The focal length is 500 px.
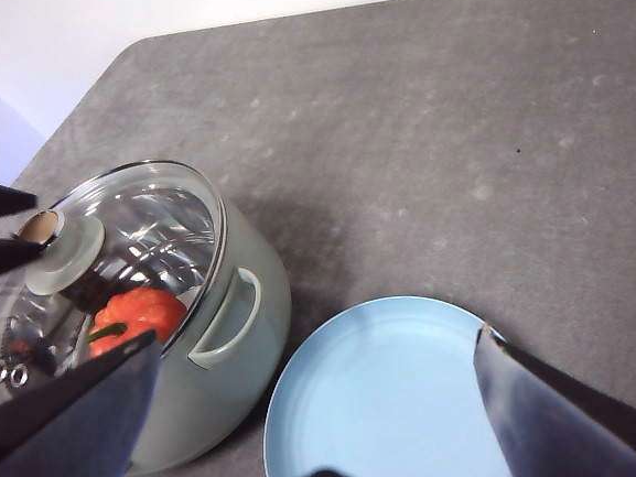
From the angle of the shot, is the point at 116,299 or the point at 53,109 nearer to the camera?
the point at 116,299

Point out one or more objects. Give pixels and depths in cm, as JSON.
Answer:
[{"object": "knob", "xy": [67, 253], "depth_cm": 34.8}, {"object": "plate", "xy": [387, 403], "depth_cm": 38.1}]

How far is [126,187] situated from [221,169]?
19.4cm

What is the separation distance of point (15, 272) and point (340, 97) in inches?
16.00

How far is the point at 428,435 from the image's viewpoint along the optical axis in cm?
35.6

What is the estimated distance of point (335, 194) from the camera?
0.534 metres

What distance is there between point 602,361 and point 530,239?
113 millimetres

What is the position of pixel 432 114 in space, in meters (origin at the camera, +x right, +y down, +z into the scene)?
(0.125, -0.136, 0.546)

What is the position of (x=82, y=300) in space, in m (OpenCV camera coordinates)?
(-0.213, 0.056, 0.450)

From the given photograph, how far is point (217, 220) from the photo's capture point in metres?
0.375

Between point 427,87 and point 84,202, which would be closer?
point 84,202

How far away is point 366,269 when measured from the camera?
18.23 inches

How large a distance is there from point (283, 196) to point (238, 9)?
44.6cm

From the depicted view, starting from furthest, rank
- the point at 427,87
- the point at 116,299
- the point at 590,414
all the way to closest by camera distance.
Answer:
the point at 427,87
the point at 116,299
the point at 590,414

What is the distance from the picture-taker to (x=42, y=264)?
0.348 m

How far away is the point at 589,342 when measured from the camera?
0.351m

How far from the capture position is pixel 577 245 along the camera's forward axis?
0.396 metres

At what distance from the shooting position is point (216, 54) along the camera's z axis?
2.720 feet
